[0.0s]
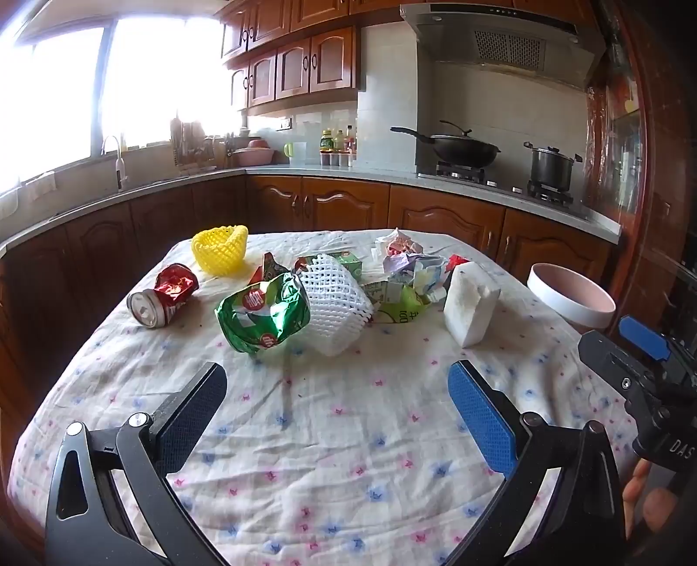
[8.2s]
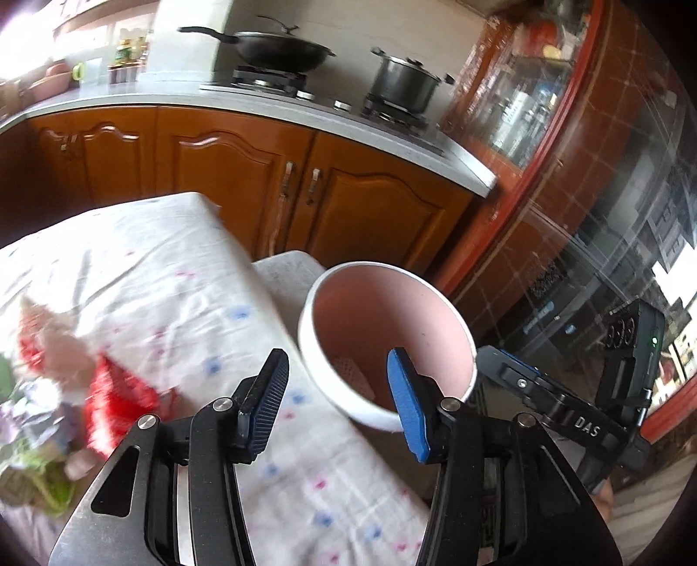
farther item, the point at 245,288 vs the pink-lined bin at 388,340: the pink-lined bin at 388,340
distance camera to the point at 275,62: 59.6 cm
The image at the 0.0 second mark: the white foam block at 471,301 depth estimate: 23.0 cm
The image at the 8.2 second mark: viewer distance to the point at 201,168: 62.7 cm
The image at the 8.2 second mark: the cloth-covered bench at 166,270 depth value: 24.5 cm
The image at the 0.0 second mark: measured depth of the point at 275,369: 23.4 cm
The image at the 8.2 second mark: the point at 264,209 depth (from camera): 71.9 cm
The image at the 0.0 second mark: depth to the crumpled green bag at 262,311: 24.9 cm
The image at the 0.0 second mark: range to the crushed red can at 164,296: 26.5 cm
